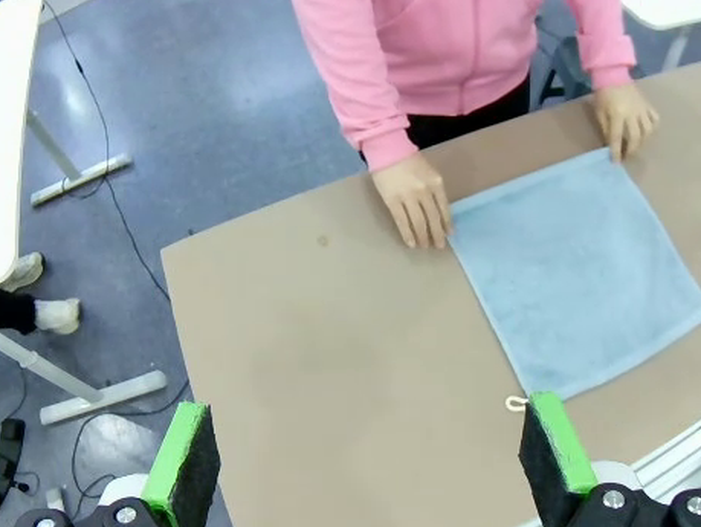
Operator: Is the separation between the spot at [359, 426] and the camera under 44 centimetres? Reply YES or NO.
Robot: NO
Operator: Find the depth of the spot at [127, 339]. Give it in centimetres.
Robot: Around 181 centimetres.
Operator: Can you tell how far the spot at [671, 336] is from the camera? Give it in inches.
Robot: 28 inches, roughly.
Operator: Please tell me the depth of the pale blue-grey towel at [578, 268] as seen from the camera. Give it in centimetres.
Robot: It's roughly 79 centimetres from the lens.
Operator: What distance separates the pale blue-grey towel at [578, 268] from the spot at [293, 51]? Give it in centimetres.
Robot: Roughly 198 centimetres in a straight line.
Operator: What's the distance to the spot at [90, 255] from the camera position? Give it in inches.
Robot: It's 78 inches away.
